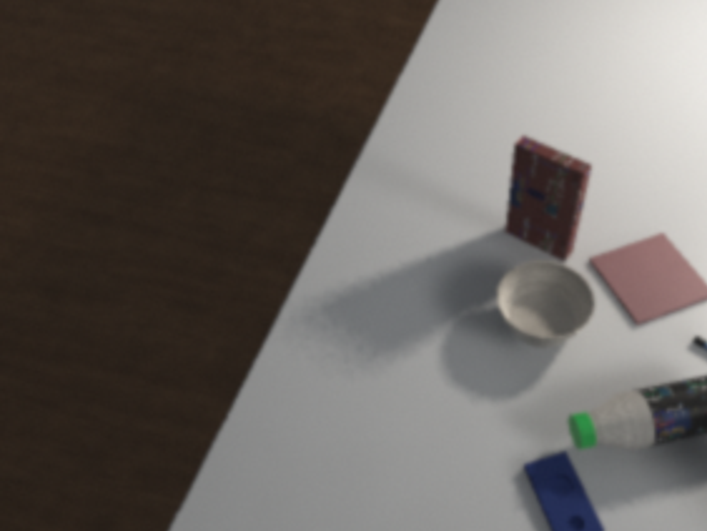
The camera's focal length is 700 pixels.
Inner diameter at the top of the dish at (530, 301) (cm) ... 8.9 cm
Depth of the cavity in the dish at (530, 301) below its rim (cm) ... 3.1 cm
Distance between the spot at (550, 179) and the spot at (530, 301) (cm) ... 12.4 cm
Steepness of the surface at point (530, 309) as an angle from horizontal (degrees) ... 1 degree
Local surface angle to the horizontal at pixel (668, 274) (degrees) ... 0 degrees
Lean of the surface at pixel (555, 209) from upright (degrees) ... 0 degrees
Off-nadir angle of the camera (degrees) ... 40 degrees
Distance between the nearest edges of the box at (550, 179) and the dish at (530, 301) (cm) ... 3.6 cm
